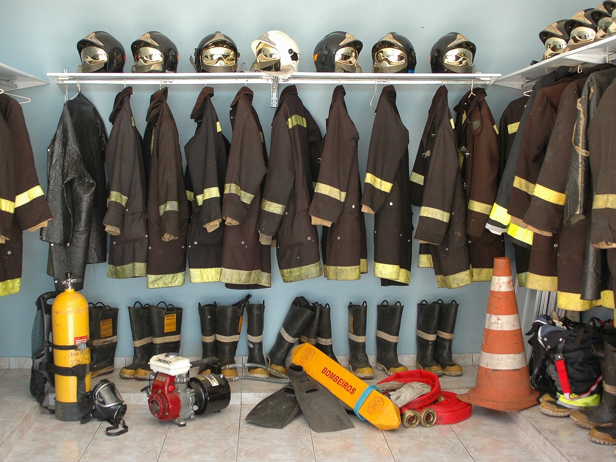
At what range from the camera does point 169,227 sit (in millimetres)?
3632

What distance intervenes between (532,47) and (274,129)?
206cm

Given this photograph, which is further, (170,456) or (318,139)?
(318,139)

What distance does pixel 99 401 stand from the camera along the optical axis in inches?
127

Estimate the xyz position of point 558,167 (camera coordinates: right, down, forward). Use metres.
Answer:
(1.24, -0.31, 2.89)

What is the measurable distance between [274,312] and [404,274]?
1010mm

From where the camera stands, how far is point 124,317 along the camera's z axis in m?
4.17

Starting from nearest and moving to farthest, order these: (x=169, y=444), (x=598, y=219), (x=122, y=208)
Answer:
(x=598, y=219)
(x=169, y=444)
(x=122, y=208)

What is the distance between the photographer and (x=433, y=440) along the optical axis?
10.5 ft

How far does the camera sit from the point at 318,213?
3.59 m

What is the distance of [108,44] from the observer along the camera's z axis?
3.74 meters

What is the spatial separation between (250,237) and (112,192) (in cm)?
91

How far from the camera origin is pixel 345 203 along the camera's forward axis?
3751mm

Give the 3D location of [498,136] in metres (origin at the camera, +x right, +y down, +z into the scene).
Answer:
(1.28, -0.64, 3.92)

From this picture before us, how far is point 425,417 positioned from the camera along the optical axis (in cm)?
336

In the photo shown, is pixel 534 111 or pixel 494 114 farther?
pixel 494 114

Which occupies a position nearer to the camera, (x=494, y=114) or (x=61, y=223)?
(x=61, y=223)

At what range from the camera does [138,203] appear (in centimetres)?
371

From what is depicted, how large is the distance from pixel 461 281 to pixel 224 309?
62.7 inches

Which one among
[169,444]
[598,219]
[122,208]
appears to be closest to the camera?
[598,219]

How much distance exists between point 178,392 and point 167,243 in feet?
3.32

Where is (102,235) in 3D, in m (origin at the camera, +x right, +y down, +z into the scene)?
(-1.38, 0.03, 3.89)

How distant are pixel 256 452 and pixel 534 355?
1.85 meters
